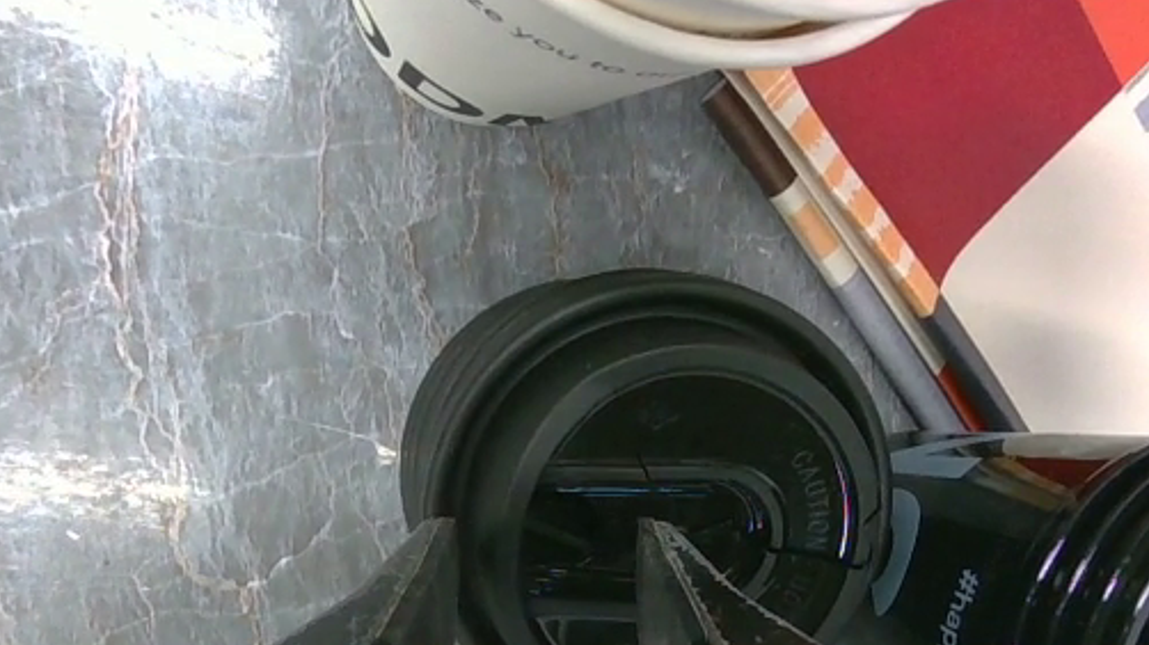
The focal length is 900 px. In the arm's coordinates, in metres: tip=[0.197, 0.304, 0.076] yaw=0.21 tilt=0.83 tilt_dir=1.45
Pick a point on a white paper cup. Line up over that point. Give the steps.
White paper cup: at (484, 35)
Where the gripper would land: (538, 543)
Gap right in the picture: about -0.013 m
Gap up in the picture: about 0.076 m
Picture right, in the arm's axes = (cos(yaw), sin(yaw)) = (cos(0.21), sin(0.21)) = (0.978, 0.208)
Picture up, in the arm's axes = (-sin(yaw), cos(yaw)) = (-0.208, 0.978)
Move = gap right * picture right + gap up * picture up = -0.013 * (0.978, 0.208) + 0.076 * (-0.208, 0.978) = (-0.029, 0.072) m
Goal = tip + move = (0.197, 0.304) + (-0.029, 0.072) = (0.168, 0.376) m
Distance to move = sqrt((-0.029)^2 + 0.072^2) = 0.078 m
Already lined up (within 0.02 m)? 0.078 >= 0.02, so no
